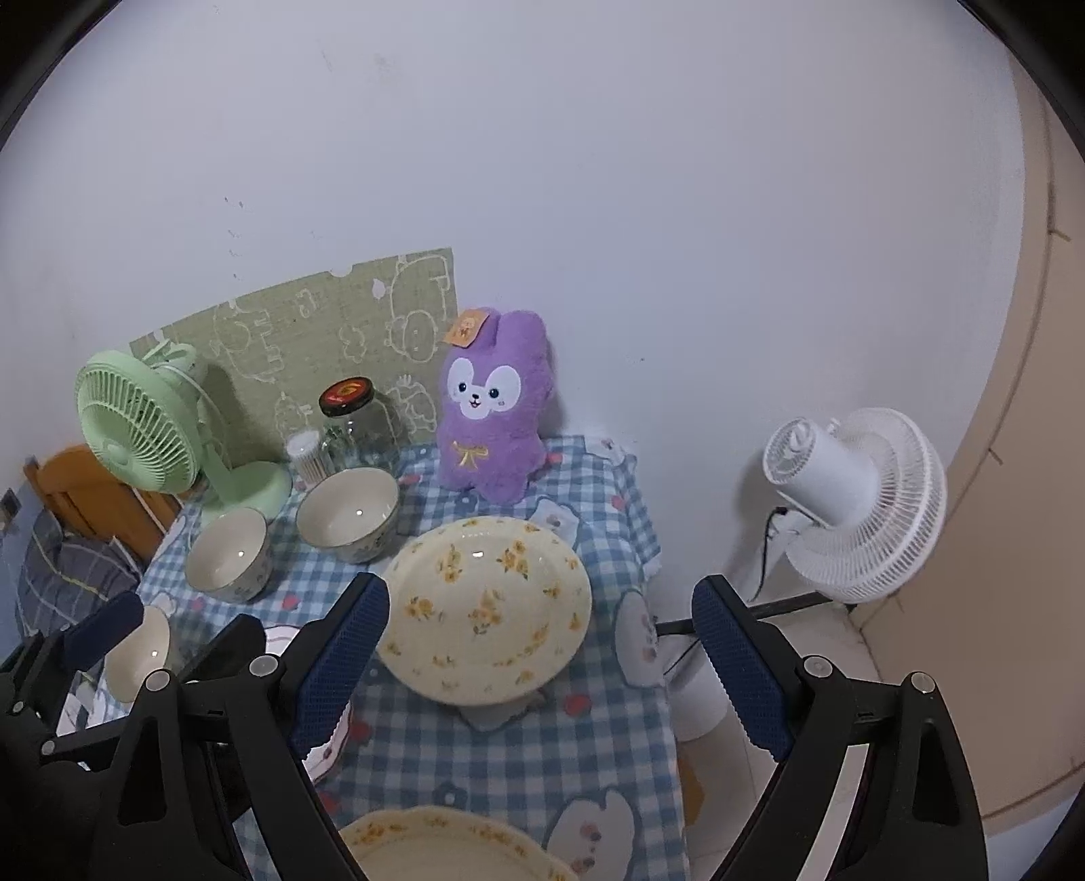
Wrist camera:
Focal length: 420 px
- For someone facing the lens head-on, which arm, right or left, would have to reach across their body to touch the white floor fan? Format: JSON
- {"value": "right"}
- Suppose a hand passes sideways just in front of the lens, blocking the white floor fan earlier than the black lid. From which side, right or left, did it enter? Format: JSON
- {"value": "right"}
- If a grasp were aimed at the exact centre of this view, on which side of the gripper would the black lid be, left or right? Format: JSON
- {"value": "left"}
